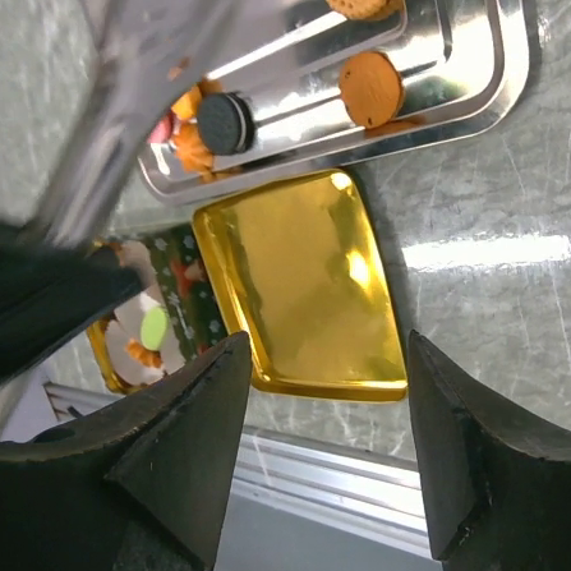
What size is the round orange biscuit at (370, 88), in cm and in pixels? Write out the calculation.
Real size ≈ 4.3 cm
Endpoints: (356, 56), (386, 122)
Size in the image = √((386 - 356)² + (122 - 56)²) = 72 px
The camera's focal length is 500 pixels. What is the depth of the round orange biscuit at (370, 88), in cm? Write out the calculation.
Distance = focal length × real size / size in the image = 500 × 4.3 / 72 = 29.9 cm
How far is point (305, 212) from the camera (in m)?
0.372
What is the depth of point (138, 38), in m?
0.213
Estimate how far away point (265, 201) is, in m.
0.392
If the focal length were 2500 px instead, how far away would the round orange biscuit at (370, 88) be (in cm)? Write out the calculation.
Distance = focal length × real size / size in the image = 2500 × 4.3 / 72 = 149.3 cm
